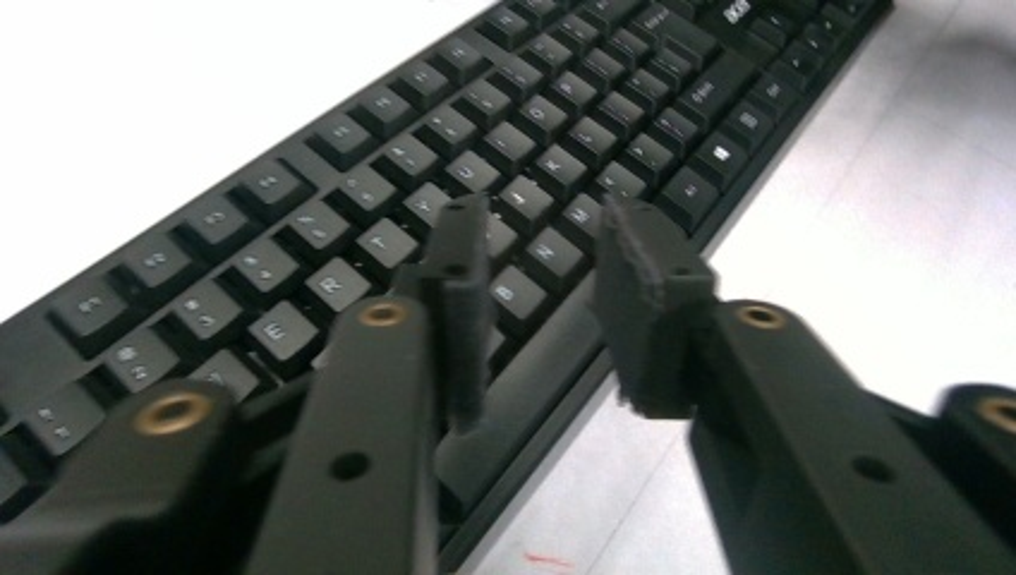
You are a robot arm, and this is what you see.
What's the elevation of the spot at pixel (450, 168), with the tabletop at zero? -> 2 cm.
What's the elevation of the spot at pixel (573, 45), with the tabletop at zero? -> 2 cm.
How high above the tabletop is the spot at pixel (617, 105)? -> 2 cm.
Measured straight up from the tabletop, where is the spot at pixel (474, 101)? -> 2 cm.
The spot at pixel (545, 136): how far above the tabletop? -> 2 cm.
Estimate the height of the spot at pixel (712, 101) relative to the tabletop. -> 2 cm.
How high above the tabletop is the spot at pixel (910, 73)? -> 0 cm.
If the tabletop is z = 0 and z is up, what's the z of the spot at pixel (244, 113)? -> 0 cm.
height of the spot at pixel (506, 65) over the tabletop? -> 2 cm.
